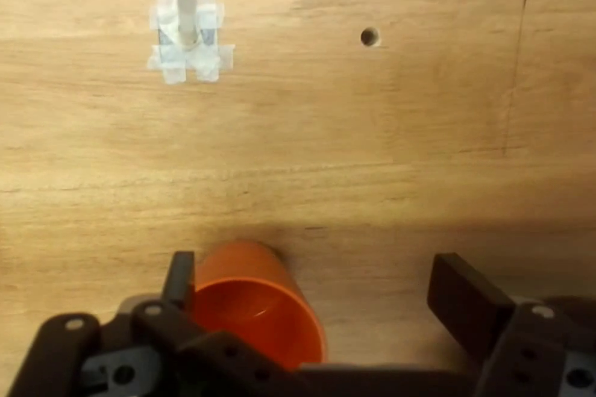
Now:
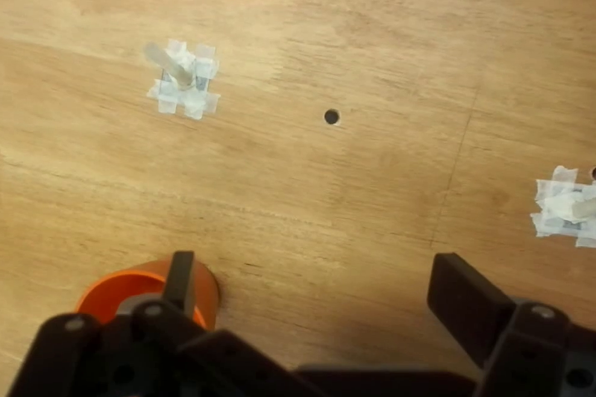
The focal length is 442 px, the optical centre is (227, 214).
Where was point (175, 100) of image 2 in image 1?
[182, 64]
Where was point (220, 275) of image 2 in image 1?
[282, 247]
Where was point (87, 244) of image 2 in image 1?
[122, 256]
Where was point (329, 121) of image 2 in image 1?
[368, 43]
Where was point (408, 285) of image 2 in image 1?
[488, 202]
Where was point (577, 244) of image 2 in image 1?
out of view
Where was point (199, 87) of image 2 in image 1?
[208, 42]
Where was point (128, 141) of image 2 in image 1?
[138, 128]
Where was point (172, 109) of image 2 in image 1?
[181, 76]
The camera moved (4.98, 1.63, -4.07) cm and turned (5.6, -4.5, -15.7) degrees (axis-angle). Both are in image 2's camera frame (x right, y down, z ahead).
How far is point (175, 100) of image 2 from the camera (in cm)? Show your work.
Same point in image 1: (182, 64)
Lens distortion: small
Without the rotation = (182, 64) rotated by (-5.6, 4.5, 15.7) degrees = (252, 109)
Parallax in x = 252 − 175 = 77 px
Pixels from centre = 252 − 227 = 25 px
Depth = (focal length × move right − pixels from centre × move ahead) / parallax = (442 × 4.98 − 25 × (-4.07)) / 77 = (2201.16 − (-101.75)) / 77 = 2302.91 / 77 = 29.9 cm
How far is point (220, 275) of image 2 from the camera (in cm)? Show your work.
Same point in image 1: (282, 247)
Lens distortion: small
Without the rotation = (282, 247) rotated by (-5.6, 4.5, 15.7) degrees = (301, 310)
Parallax in x = 301 − 220 = 81 px
Pixels from centre = 301 − 227 = 74 px
Depth = (focal length × move right − pixels from centre × move ahead) / parallax = (442 × 4.98 − 74 × (-4.07)) / 81 = (2201.16 − (-301.18)) / 81 = 2502.34 / 81 = 30.9 cm
